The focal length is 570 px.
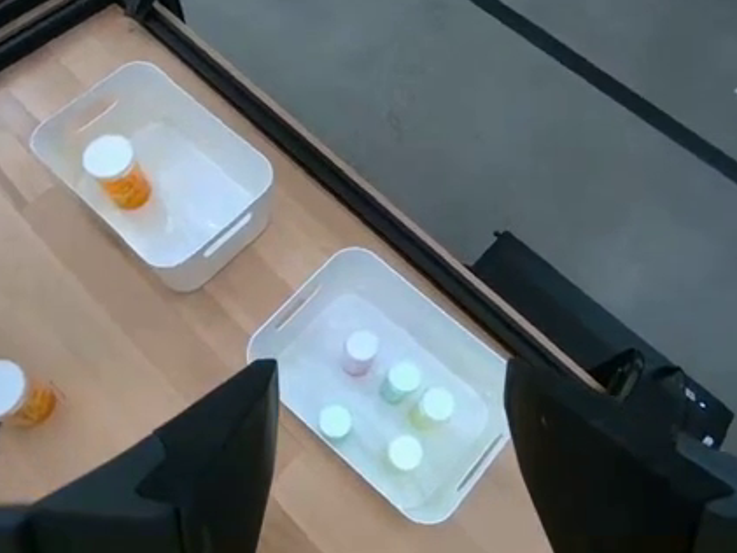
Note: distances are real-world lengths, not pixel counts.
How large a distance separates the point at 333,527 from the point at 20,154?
488 mm

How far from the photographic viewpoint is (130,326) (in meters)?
0.511

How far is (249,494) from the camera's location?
0.083 meters

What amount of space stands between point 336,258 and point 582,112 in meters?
1.535

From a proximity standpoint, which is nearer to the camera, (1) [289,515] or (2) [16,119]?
(1) [289,515]

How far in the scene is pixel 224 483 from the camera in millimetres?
74

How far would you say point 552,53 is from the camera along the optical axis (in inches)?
73.21

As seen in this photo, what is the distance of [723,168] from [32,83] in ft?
5.940

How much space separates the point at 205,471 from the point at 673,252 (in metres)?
1.744

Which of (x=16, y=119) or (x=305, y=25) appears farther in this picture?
(x=305, y=25)

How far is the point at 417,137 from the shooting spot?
1675 millimetres

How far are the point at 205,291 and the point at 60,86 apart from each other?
0.302m

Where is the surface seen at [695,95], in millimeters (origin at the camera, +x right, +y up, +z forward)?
(1022, 566, 1838)

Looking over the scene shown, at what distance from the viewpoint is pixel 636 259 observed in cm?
156.8

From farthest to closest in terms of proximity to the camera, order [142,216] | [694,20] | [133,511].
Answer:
1. [694,20]
2. [142,216]
3. [133,511]

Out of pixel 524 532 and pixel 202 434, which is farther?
pixel 524 532

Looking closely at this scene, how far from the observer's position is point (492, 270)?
0.956 meters

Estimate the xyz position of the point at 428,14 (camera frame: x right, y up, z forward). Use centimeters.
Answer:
(19.2, 85.8, 188.6)

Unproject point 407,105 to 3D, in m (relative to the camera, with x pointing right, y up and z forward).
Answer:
(0.112, 0.512, 1.720)

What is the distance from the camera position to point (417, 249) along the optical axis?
0.560 metres

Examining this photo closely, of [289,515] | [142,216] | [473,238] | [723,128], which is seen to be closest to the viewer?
[289,515]

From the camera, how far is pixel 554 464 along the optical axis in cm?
8.5

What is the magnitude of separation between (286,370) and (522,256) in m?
0.583
